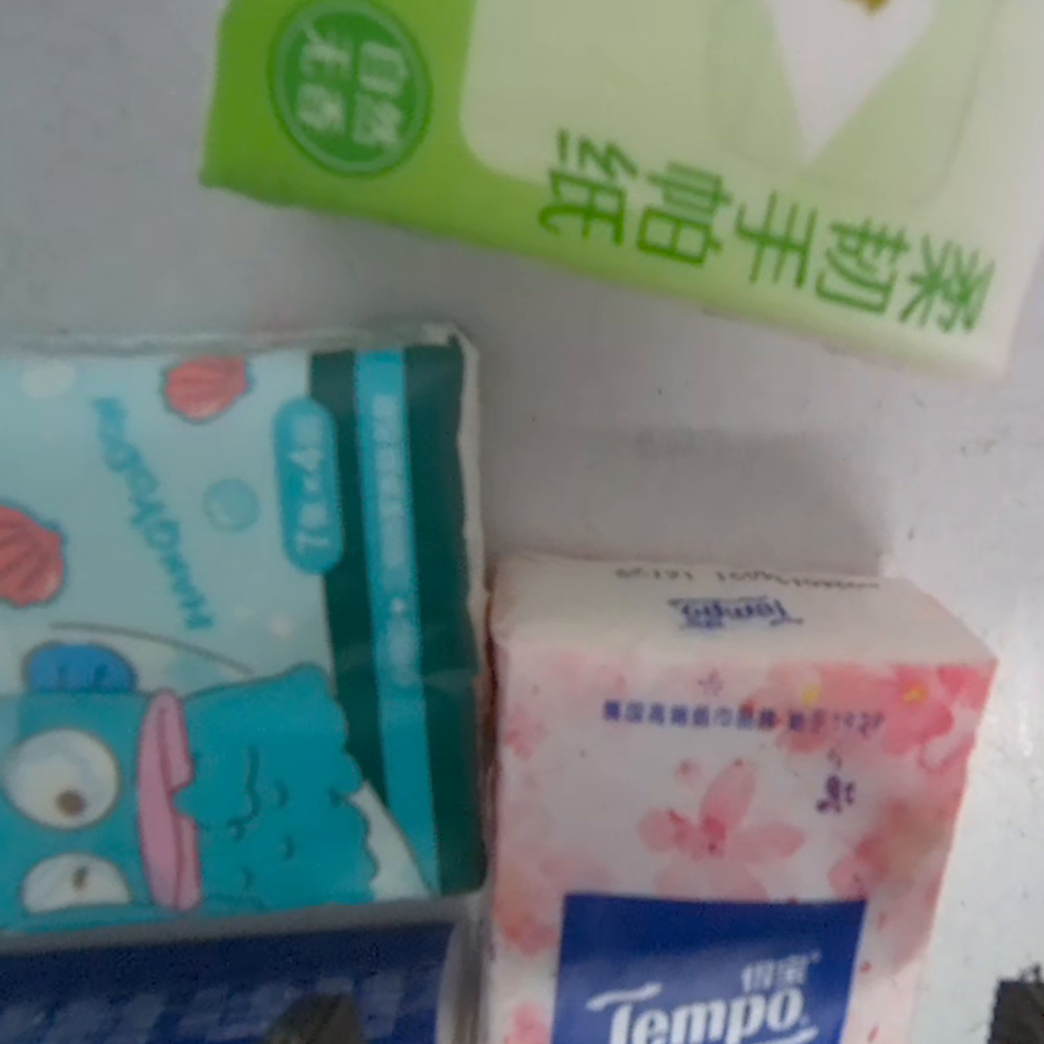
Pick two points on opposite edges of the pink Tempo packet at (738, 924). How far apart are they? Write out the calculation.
True size ≈ 5.0 cm
Edge pixels: (481, 907), (932, 938)
Size in the image = √((932 − 481)² + (938 − 907)²) = 452 px
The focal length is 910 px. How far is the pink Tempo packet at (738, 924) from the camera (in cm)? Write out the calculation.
Distance from the camera = focal length × true size ÷ size in the image = 910 × 5.0 ÷ 452 = 10.1 cm
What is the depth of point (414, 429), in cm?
7.7
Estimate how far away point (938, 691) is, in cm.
9.2
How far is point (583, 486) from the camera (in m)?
0.106
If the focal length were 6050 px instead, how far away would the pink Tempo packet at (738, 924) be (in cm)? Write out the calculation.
Distance from the camera = focal length × true size ÷ size in the image = 6050 × 5.0 ÷ 452 = 66.9 cm
